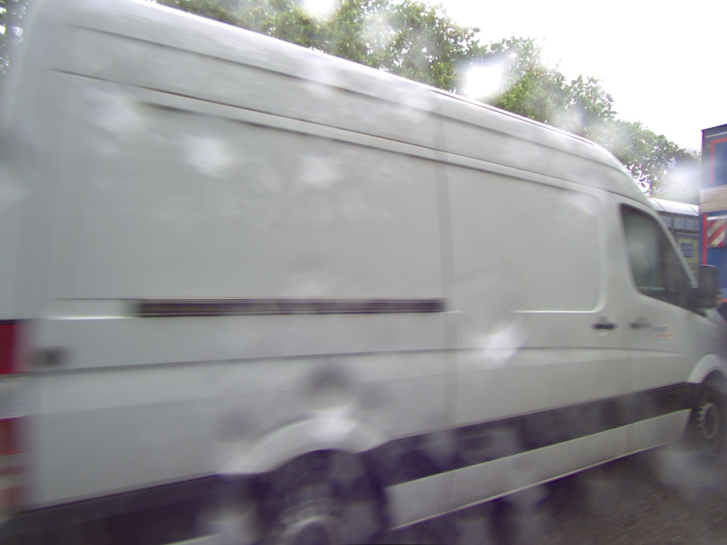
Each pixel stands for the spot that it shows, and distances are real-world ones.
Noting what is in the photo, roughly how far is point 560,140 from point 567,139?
0.04 metres

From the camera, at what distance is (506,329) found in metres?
2.48

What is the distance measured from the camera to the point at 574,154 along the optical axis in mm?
2939

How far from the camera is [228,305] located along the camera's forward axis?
178cm

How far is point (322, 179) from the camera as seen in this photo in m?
2.06

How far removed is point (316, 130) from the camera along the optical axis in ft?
6.67

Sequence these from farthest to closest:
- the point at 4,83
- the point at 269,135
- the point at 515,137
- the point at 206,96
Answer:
the point at 515,137 > the point at 269,135 > the point at 206,96 > the point at 4,83

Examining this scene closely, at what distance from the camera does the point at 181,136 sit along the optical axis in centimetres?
179

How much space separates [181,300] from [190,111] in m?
0.71

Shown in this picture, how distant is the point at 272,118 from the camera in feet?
6.41

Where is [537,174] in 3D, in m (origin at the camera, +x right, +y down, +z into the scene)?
(1.08, -0.58, 2.72)

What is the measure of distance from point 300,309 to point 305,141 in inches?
28.1

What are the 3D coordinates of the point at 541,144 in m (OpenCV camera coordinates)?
(1.14, -0.79, 2.79)

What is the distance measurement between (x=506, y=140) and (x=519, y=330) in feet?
3.61

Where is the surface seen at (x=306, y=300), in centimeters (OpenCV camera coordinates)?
(-24, 12, 193)

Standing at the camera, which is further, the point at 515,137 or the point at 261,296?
the point at 515,137

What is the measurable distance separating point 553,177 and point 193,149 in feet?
7.00

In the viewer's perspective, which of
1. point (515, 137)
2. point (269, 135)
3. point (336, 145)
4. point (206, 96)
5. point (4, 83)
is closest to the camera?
point (4, 83)

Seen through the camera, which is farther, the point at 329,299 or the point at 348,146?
the point at 348,146

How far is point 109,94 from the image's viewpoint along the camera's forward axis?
5.52 feet

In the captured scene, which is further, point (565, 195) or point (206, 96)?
point (565, 195)

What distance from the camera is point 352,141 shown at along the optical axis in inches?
82.8

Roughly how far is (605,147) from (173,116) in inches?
108
